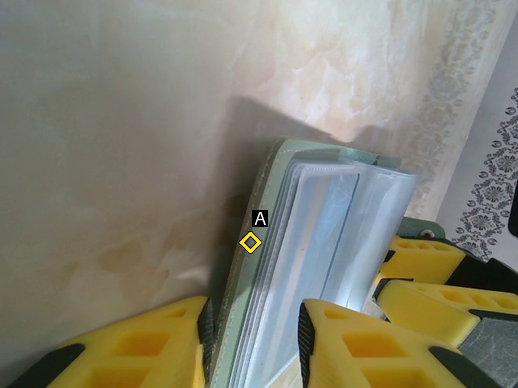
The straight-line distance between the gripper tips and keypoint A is 2.2 cm.
